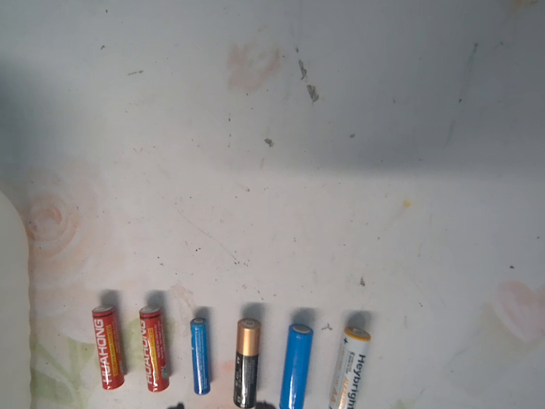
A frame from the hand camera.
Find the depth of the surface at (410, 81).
18.9cm
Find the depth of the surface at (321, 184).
18.9cm
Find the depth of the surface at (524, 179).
19.7cm
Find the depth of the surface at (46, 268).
17.6cm
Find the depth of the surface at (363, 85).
18.7cm
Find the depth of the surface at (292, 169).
18.7cm
